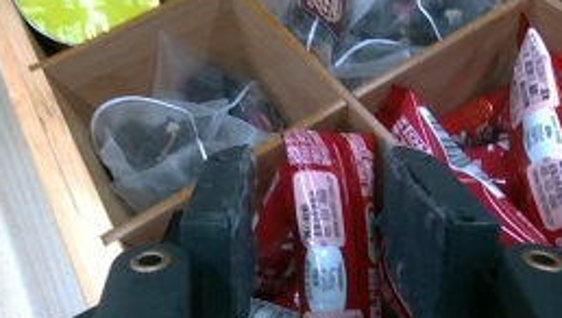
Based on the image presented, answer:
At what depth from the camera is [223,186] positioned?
0.080m

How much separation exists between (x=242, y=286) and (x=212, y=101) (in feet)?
0.333

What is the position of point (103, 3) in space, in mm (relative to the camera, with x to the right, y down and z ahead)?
(-68, -60, 179)

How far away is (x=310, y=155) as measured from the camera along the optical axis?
106 millimetres

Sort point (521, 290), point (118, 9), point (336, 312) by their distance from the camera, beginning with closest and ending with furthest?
1. point (521, 290)
2. point (336, 312)
3. point (118, 9)

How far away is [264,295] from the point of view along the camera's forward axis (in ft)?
0.482

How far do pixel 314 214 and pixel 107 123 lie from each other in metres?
0.076

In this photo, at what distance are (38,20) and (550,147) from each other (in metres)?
0.168

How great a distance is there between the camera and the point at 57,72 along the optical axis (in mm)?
149

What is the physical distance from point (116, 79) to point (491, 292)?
0.136 m

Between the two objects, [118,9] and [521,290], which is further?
[118,9]

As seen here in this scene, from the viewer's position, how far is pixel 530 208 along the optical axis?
0.368 ft

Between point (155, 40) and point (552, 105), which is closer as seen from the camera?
point (552, 105)

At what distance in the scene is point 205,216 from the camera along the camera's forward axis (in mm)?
69

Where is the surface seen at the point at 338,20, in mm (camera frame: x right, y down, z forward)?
(19, -47, 159)

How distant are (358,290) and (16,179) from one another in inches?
7.25

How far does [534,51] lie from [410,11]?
0.043 metres

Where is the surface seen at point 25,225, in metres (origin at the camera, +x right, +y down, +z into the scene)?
(-0.111, 0.029, 0.203)

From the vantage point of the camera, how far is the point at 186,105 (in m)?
0.153

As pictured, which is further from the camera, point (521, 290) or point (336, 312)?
point (336, 312)

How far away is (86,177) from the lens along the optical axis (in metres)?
0.122

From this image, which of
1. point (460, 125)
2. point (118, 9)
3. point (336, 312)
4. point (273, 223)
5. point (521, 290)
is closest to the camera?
point (521, 290)

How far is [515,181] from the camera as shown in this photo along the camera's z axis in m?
0.119
